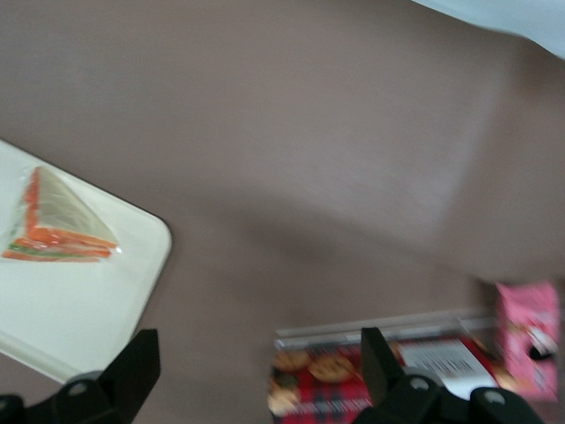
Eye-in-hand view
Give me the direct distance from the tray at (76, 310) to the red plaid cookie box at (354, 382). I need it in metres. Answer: 0.379 m
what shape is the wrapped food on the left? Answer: It's a triangular wedge.
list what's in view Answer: A wrapped sandwich on a white tray, a red plaid package with cookies pictured on it, a pink package, black gripper parts and a pale object at the top right.
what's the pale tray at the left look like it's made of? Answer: It looks like smooth white plastic.
